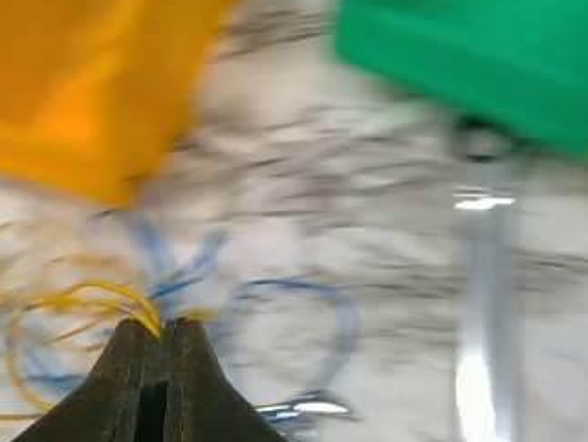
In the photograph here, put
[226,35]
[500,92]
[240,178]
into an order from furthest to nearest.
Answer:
[226,35] → [240,178] → [500,92]

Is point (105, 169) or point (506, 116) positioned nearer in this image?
point (506, 116)

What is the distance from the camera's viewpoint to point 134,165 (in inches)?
13.25

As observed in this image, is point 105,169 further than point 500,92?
Yes

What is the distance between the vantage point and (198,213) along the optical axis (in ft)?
1.149

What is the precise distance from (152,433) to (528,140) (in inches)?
10.01

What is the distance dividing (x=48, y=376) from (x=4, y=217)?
10.2 cm

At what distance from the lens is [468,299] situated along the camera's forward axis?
0.960ft

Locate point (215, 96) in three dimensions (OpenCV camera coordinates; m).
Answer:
(-0.042, -0.065, 0.376)

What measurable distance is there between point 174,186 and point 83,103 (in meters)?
0.086

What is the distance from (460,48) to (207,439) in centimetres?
23.9

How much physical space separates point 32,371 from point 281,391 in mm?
130

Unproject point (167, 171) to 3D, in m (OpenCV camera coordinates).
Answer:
(-0.065, -0.025, 0.365)

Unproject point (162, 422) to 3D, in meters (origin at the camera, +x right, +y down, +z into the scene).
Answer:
(-0.017, 0.026, 0.089)

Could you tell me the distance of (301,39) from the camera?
37.4 centimetres

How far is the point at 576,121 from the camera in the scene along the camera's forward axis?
27.3cm

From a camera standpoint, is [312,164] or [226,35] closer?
[312,164]

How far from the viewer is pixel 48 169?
34.6 centimetres

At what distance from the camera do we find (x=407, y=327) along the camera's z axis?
30.0 centimetres

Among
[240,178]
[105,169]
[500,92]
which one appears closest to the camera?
[500,92]

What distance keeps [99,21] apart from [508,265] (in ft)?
0.892

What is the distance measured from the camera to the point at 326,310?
31.2 cm

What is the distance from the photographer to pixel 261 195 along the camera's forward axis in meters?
0.344
